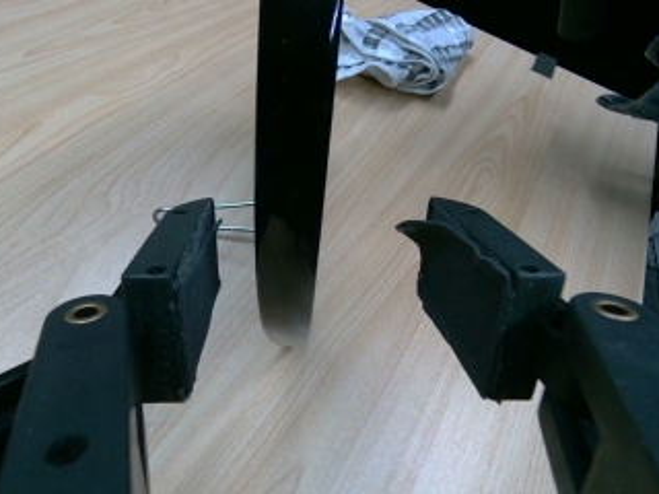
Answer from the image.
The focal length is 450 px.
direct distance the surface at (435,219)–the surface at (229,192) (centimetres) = 17.0
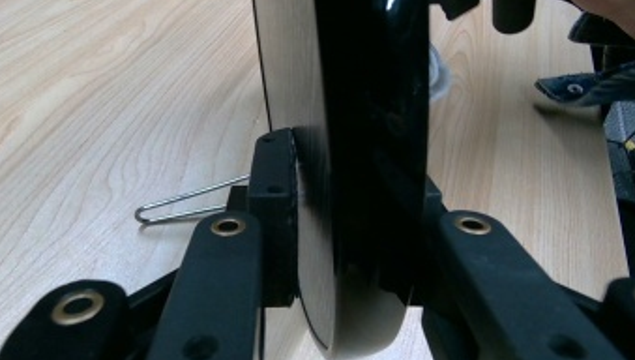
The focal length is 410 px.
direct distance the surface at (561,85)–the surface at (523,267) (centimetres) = 28.0
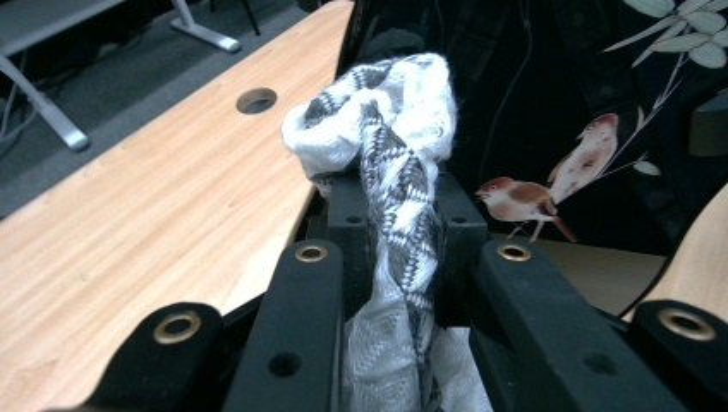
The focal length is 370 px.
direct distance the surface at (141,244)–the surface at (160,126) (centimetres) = 16.5
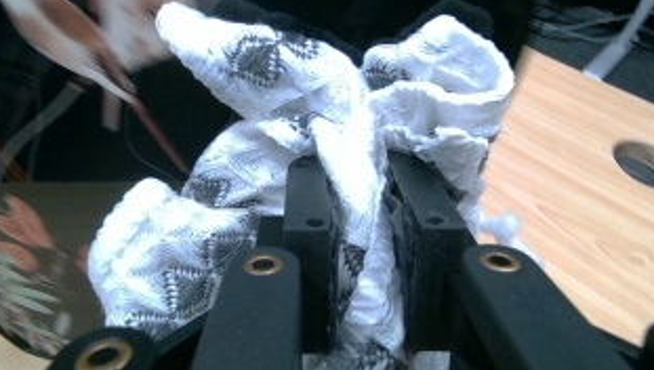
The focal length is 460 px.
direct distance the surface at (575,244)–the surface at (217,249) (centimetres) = 25.7
